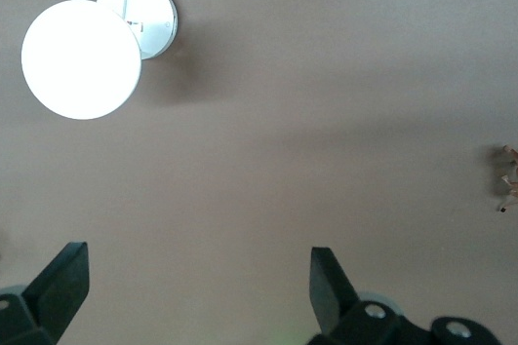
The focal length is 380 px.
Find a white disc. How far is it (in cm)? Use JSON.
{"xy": [80, 53], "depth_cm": 37.1}
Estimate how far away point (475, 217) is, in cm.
62.5
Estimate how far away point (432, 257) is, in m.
0.640
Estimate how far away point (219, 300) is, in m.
0.668
